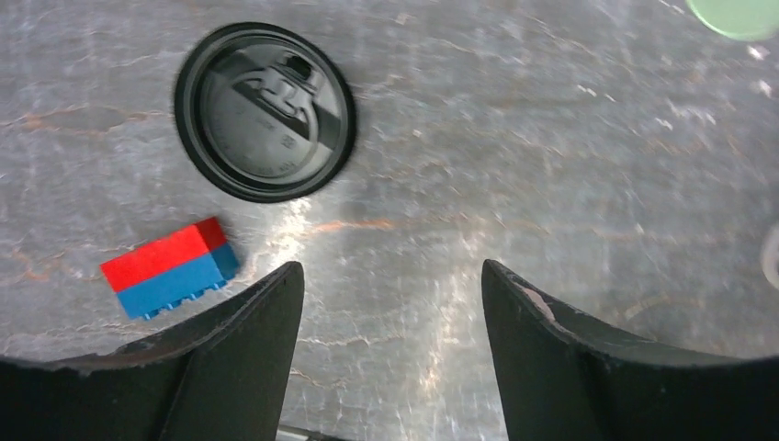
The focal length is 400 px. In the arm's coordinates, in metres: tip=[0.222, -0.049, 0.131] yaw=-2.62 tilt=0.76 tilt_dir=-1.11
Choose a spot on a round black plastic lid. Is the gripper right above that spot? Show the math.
Round black plastic lid: at (264, 101)
Spot straight below the gripper: (380, 226)
Offset right in the image ≈ -0.064 m
Offset up in the image ≈ 0.075 m
Image right, in the arm's axes = (cos(yaw), sin(yaw)) = (cos(-2.62), sin(-2.62)) = (-0.867, -0.498)
Image up, in the arm's axes = (-sin(yaw), cos(yaw)) = (0.498, -0.867)
Move = offset right * image right + offset up * image up = -0.064 * (-0.867, -0.498) + 0.075 * (0.498, -0.867) = (0.093, -0.033) m
Goal = tip + move = (0.222, -0.049) + (0.093, -0.033) = (0.315, -0.082) m
Distance to move = sqrt(0.093^2 + (-0.033)^2) = 0.099 m
Lined up (within 0.02 m)? 0.099 >= 0.02, so no
